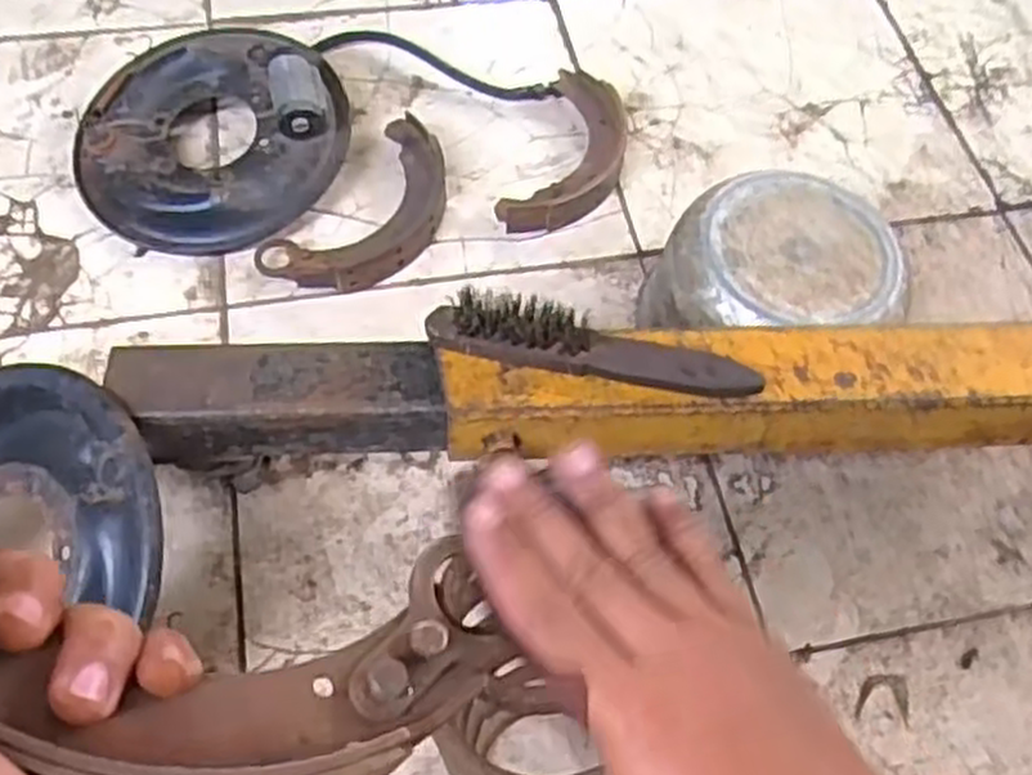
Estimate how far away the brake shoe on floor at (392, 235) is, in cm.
92.6
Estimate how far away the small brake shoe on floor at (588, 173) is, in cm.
97.9
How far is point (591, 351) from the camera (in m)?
0.634
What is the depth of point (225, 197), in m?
0.894
